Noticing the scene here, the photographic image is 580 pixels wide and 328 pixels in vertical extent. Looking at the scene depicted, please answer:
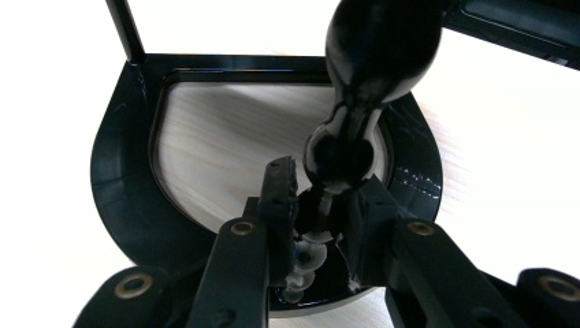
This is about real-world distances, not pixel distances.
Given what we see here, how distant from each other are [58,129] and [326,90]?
0.765 feet

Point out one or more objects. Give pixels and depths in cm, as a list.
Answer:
- glossy black handle (342,152): 7.8 cm

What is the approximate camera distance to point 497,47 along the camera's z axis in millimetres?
374

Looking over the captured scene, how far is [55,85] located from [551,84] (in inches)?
20.36

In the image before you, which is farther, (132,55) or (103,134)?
(132,55)

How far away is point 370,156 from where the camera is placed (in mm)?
81

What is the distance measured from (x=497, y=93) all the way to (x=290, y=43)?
9.14 inches

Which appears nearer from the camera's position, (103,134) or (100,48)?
(103,134)

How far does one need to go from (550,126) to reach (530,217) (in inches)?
5.06

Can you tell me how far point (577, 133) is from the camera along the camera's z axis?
0.950ft

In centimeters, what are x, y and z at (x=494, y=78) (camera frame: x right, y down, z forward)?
(23.3, -9.7, 33.5)

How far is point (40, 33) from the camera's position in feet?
1.018

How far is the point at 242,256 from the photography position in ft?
0.209

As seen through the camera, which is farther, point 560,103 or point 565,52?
point 565,52

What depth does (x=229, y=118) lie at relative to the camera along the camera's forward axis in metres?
0.258

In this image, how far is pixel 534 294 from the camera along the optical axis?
0.056 meters

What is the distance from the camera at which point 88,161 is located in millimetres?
220

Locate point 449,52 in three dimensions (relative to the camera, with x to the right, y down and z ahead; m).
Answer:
(0.195, -0.136, 0.360)
